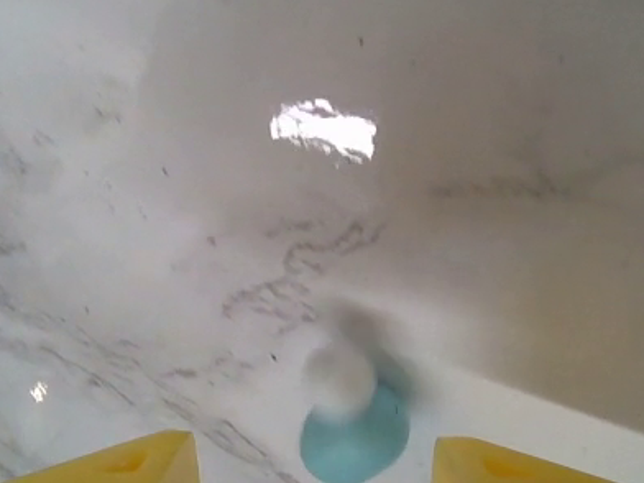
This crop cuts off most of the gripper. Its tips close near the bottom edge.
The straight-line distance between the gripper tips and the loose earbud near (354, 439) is 0.02 m.
